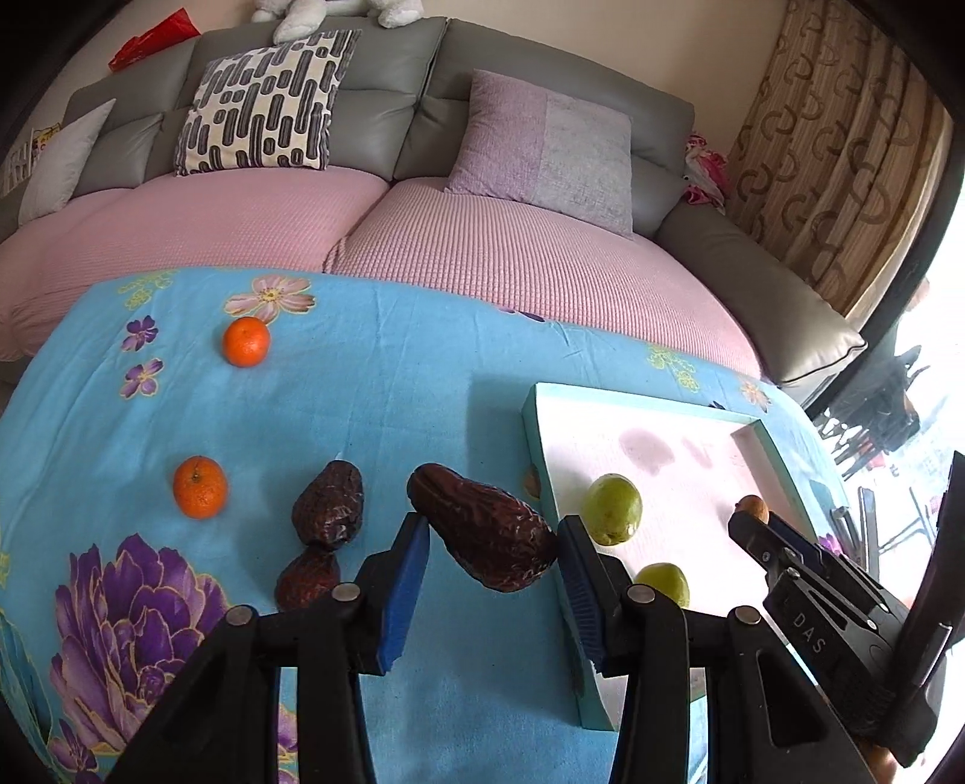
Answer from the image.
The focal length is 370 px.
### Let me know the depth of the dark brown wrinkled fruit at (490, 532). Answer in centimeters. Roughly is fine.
I'd estimate 11 centimeters.

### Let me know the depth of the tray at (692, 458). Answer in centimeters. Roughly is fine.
I'd estimate 30 centimeters.

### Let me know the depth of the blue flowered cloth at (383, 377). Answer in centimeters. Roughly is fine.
I'd estimate 26 centimeters.

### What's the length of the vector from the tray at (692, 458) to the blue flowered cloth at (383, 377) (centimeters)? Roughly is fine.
Roughly 27 centimeters.

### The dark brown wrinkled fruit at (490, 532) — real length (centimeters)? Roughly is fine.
around 5 centimeters

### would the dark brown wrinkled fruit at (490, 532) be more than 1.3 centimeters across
Yep.

